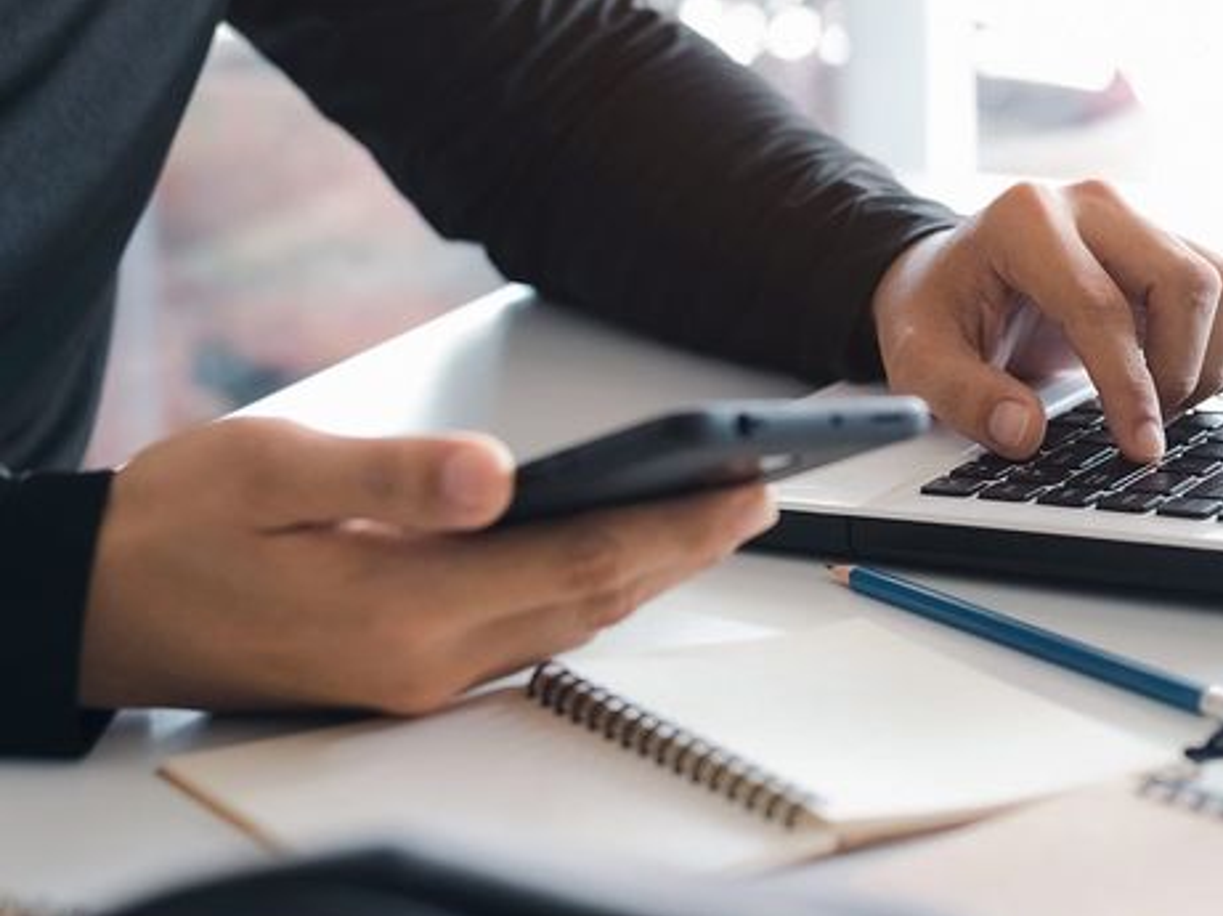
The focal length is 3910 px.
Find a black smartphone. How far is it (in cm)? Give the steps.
Location: (707, 450)
Endpoints: (515, 492), (924, 407)
Apparent size = sqrt((924 - 515)^2 + (492 - 407)^2) = 418 px
Actual size: about 10.9 cm
Distance from the camera = focal length * actual size / apparent size = 3910 * 10.9 / 418 = 102.0 cm
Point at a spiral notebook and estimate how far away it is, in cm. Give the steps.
Location: (683, 758)
Endpoints: (165, 773), (1160, 750)
Apparent size = sqrt((1160 - 165)^2 + (773 - 750)^2) = 995 px
Actual size: about 26.7 cm
Distance from the camera = focal length * actual size / apparent size = 3910 * 26.7 / 995 = 104.9 cm
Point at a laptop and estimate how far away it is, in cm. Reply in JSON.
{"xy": [1221, 471], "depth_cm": 124.2}
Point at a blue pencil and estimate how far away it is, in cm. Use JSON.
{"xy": [1041, 641], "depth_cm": 113.6}
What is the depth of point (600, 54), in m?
1.651
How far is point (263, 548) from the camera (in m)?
1.077
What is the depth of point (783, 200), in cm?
156.0
